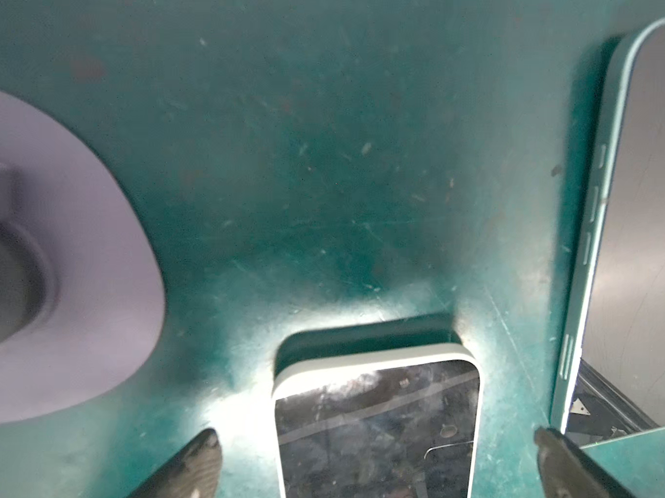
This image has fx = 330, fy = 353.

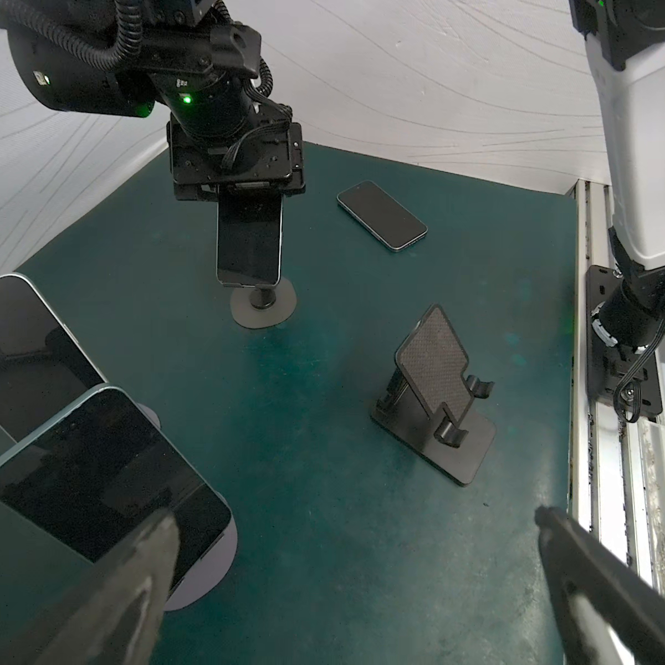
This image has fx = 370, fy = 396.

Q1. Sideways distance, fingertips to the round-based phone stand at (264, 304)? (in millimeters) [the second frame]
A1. left by 117

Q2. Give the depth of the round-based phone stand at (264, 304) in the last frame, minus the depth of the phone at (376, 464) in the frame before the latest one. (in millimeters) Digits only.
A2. 346

